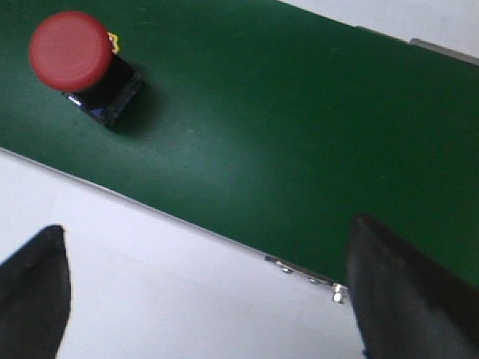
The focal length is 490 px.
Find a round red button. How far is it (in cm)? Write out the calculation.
Location: (70, 45)
Endpoints: (29, 51), (111, 51)
Size in pixels = 111 - 29 = 82 px
Physical size ≈ 3.7 cm
Distance = focal length · physical size / size in pixels = 490 · 3.7 / 82 = 22.1 cm
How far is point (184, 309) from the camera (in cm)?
33.4
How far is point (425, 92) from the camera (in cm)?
29.2
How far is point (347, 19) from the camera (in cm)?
37.8
